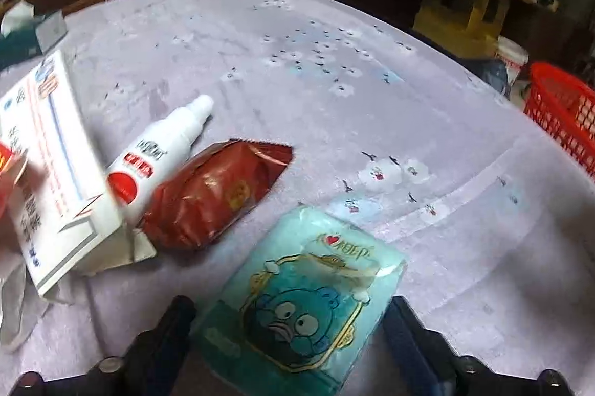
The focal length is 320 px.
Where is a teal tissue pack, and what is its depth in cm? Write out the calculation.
Pixel: (308, 312)
Opposite edges: (238, 270), (362, 349)
Size in the image = √((362 − 238)² + (349 − 270)²) = 147 px
Physical size ≈ 5.1 cm
Depth = focal length × physical size / size in the image = 320 × 5.1 / 147 = 11.1 cm
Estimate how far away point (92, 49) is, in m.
0.296
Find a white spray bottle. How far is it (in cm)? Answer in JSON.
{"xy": [159, 154], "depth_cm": 14.2}
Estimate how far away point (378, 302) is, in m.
0.104
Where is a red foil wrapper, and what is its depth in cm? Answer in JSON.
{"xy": [211, 195], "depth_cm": 12.0}
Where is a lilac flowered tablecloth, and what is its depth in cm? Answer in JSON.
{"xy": [344, 93], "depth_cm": 21.8}
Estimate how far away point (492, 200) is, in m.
0.159
